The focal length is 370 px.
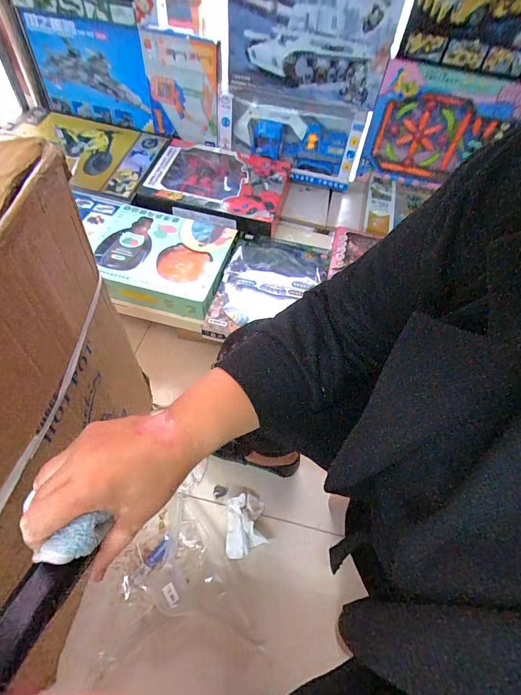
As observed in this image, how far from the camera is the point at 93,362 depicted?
54.2cm

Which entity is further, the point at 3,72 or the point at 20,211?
the point at 3,72

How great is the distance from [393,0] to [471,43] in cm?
26.8

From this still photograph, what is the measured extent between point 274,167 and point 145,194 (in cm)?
47.6

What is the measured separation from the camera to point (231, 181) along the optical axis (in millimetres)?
1259

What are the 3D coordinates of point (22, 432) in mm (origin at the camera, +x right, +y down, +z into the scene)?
(-251, 90, 392)

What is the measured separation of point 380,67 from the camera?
3.948ft

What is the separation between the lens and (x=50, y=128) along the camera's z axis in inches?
48.13

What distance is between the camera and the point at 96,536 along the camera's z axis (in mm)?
259

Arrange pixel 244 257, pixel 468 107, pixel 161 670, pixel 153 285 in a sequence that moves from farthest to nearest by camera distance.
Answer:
pixel 468 107, pixel 244 257, pixel 153 285, pixel 161 670

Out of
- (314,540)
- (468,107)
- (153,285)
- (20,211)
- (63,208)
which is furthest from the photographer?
(468,107)

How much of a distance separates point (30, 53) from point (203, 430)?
1539 millimetres

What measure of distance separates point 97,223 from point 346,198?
89.1 cm

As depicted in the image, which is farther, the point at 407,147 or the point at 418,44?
the point at 407,147

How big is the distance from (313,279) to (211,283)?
12.43 inches

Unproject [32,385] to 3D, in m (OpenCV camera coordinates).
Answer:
(-0.244, 0.041, 0.397)

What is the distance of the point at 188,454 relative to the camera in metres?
0.317

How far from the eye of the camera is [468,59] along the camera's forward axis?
1.124 meters

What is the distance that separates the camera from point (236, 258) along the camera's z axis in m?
1.088

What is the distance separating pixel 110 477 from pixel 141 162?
1.231 m

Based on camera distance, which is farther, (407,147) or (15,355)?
(407,147)

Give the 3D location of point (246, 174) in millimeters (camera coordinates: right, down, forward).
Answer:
(-50, -597, 1276)

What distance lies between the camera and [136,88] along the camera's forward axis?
1281 mm
